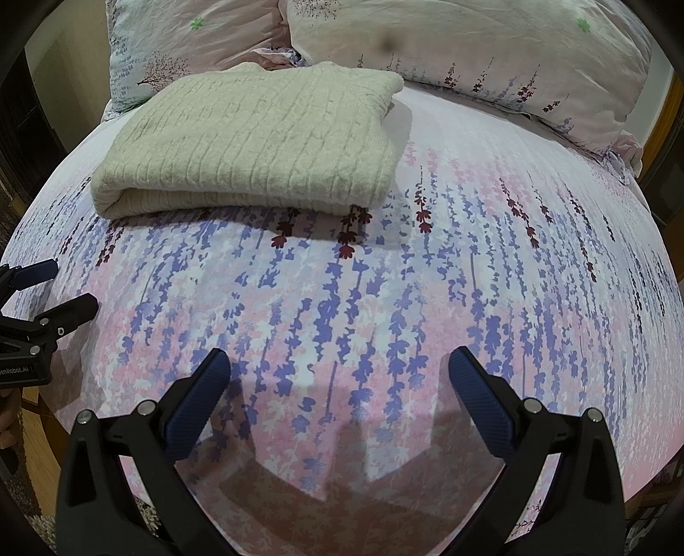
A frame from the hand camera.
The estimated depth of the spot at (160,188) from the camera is 12 centimeters.
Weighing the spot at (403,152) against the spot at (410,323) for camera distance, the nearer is the spot at (410,323).
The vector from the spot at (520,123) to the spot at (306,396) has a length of 39 centimeters.
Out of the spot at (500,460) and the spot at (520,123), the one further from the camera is the spot at (520,123).
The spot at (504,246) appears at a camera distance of 14 centimeters.
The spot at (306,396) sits 10 centimeters from the camera.
